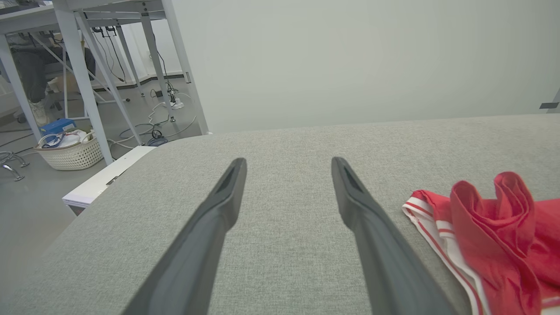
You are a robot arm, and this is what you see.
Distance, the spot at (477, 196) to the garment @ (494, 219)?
2.4 cm
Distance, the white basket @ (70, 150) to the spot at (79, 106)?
131.8 cm
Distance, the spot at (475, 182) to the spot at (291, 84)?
51.2 cm
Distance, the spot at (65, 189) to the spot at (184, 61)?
94.1 cm
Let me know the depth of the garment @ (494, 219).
17.2 cm
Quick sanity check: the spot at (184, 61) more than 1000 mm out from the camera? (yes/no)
no
